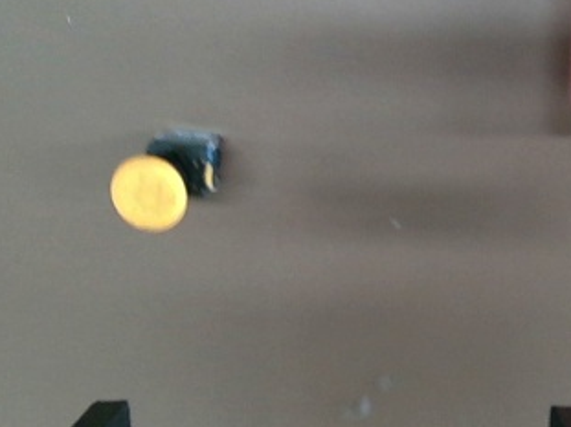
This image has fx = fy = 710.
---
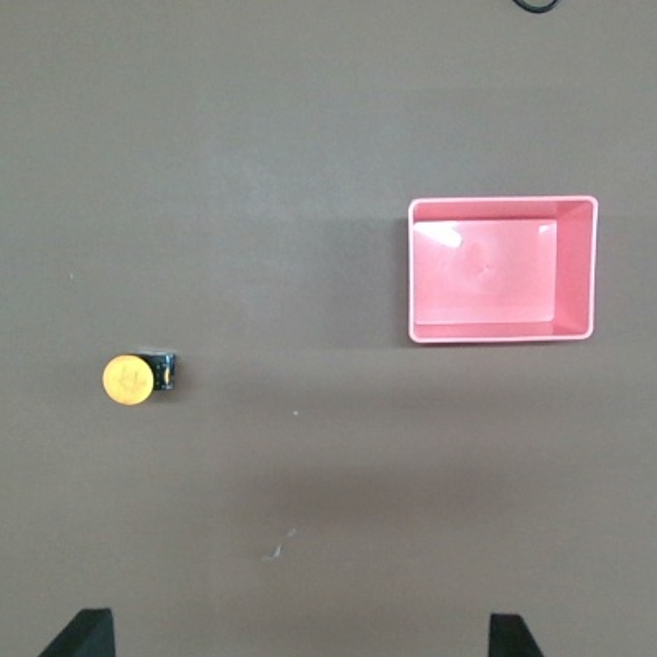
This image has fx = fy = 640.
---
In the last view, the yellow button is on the left.
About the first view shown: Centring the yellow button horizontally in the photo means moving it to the right.
